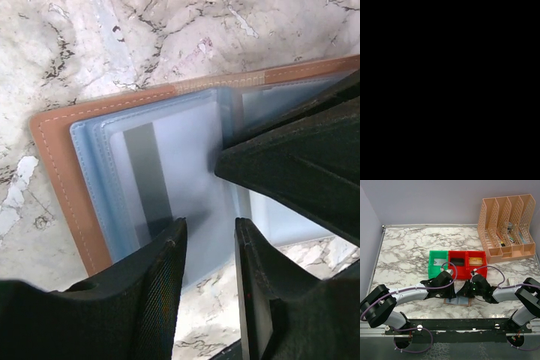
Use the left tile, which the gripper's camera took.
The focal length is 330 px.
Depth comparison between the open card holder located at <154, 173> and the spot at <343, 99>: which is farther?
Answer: The open card holder located at <154, 173>.
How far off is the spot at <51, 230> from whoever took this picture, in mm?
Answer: 148 millimeters.
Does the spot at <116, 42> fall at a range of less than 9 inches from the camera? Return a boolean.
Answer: True
